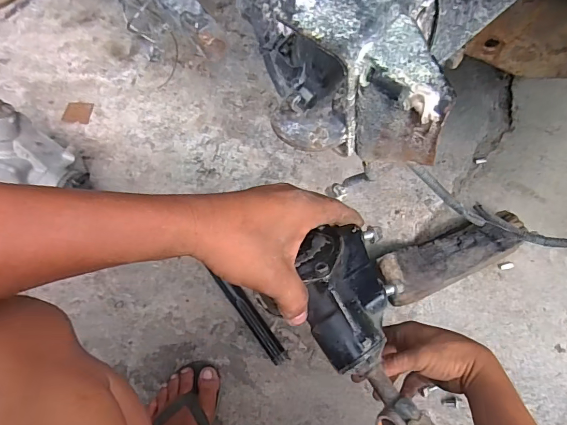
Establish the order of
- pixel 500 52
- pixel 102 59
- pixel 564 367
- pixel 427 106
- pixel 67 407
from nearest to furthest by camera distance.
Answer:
1. pixel 427 106
2. pixel 67 407
3. pixel 500 52
4. pixel 564 367
5. pixel 102 59

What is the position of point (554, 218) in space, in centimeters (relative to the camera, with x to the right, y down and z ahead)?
(52.3, 1.0, 70.6)

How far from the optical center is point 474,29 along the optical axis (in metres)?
0.295

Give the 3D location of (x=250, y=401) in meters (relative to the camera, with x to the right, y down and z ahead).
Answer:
(-0.051, 0.307, 0.636)

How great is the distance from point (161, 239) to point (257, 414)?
47.4 cm

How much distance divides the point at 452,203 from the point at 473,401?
213 millimetres

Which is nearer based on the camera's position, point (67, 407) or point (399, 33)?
point (399, 33)

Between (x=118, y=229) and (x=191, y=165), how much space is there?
562mm

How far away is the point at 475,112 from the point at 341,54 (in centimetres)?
67.3

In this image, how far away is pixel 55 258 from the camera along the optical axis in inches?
9.69

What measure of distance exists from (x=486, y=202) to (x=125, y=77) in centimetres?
78.3

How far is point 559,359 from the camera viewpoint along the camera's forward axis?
0.598 metres

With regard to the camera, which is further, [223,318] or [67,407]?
[223,318]

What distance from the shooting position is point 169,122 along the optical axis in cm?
84.7

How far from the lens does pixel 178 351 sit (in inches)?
26.86

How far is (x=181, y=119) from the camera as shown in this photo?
84.8 cm

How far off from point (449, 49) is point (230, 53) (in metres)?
0.665

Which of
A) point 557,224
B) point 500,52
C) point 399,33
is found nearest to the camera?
point 399,33

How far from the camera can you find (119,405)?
34.6 centimetres

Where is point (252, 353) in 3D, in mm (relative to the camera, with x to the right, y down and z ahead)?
(-49, 238, 665)

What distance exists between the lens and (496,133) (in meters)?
0.788

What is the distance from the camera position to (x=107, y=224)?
251 mm

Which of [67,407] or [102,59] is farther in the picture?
[102,59]
